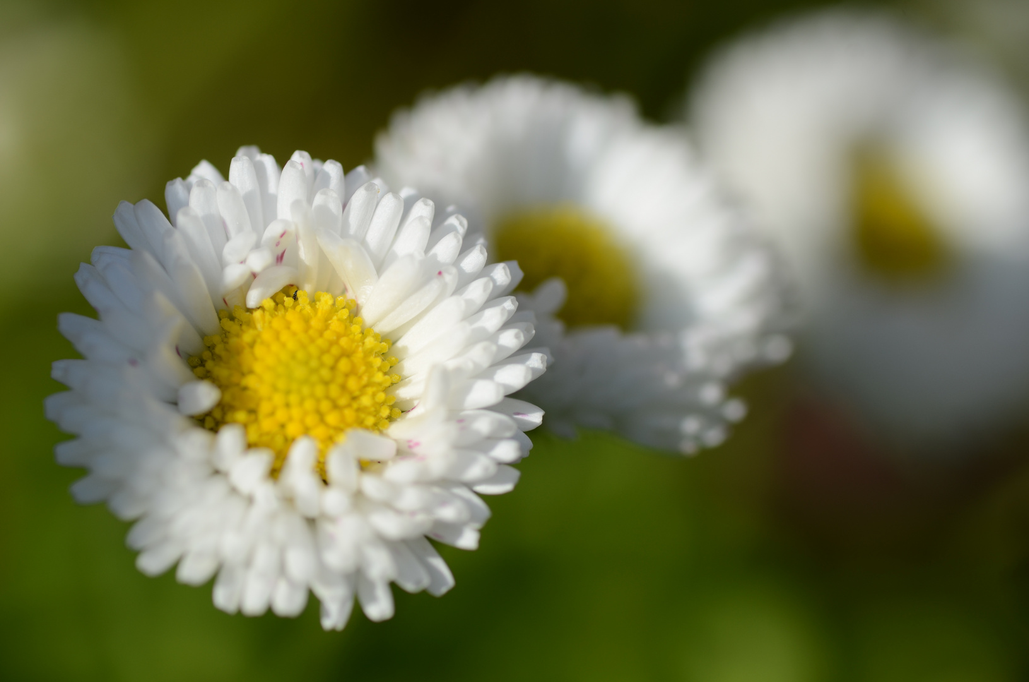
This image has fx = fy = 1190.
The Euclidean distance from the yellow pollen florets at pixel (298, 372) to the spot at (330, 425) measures 3 mm.
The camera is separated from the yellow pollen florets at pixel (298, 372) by 61 mm.
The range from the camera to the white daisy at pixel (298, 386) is 61 mm.
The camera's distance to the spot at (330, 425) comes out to 61 mm.
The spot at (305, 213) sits 61 mm from the camera.
